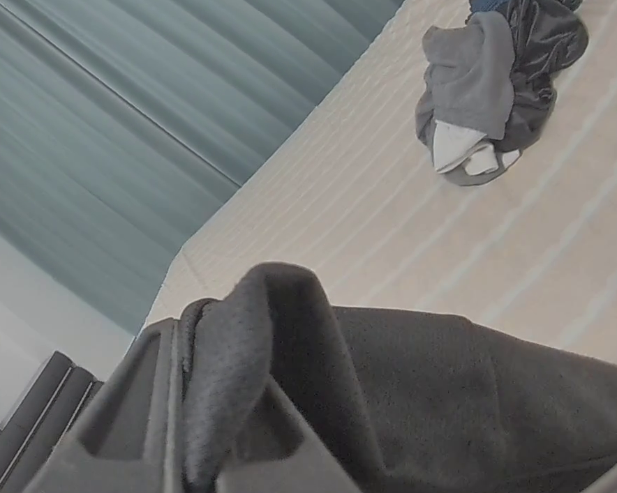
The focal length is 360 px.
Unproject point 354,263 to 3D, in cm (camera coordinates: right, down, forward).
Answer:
(7.5, 2.8, 63.5)

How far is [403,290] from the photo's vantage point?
51.5cm

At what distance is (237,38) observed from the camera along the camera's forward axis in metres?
1.45

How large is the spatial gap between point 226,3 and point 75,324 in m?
2.44

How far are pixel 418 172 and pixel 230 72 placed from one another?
1.26 metres

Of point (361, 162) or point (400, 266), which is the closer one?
point (400, 266)

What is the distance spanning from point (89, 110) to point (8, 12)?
0.76 metres

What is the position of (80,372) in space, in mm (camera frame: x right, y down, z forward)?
(-1519, 1004, 2290)

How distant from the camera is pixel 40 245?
217.8cm

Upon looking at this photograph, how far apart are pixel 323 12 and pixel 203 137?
2.795ft

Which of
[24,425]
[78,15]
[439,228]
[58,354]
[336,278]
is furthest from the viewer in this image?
[58,354]

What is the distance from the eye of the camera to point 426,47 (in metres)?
0.51

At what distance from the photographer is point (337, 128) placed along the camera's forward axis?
1055mm

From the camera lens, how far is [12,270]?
2118 millimetres

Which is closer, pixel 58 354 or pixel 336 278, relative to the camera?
pixel 336 278

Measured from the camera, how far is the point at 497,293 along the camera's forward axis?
0.40 m

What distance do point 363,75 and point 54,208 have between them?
6.762ft

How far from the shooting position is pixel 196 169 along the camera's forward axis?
72.64 inches

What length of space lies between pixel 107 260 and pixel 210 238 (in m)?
1.26

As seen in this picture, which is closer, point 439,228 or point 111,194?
point 439,228

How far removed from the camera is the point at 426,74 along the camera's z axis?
572mm

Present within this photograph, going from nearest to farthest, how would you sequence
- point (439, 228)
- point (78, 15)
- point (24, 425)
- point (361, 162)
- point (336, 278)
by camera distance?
point (439, 228), point (336, 278), point (361, 162), point (78, 15), point (24, 425)

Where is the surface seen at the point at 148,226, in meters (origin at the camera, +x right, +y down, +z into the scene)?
(-0.954, -0.091, 2.076)
